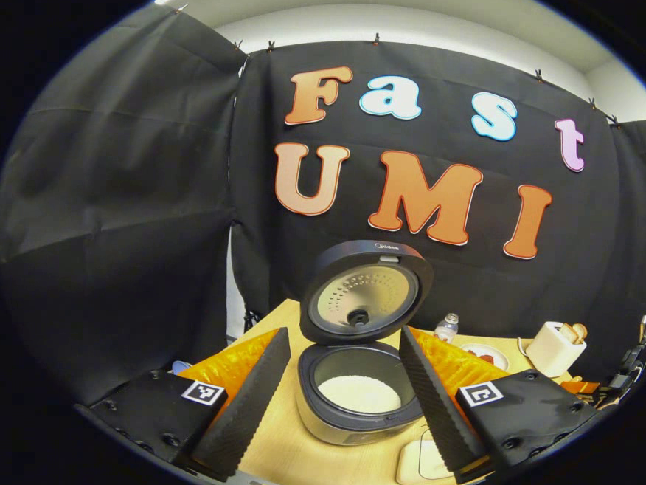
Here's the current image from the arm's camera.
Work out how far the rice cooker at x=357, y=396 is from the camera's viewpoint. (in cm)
Looking through the camera, the rice cooker at x=357, y=396 is about 42.2 cm away.
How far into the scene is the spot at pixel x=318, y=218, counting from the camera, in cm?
In camera coordinates, the spot at pixel x=318, y=218 has a depth of 88.1 cm.
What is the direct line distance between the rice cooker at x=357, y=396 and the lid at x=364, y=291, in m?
The rice cooker at x=357, y=396 and the lid at x=364, y=291 are 0.295 m apart.
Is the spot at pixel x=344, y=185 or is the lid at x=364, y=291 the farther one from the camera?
Of the spot at pixel x=344, y=185 and the lid at x=364, y=291, the camera is farther from the spot at pixel x=344, y=185.
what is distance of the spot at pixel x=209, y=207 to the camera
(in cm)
From the viewpoint of this photo, the spot at pixel x=209, y=207 is 87.9 cm away.
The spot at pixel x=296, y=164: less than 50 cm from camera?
no
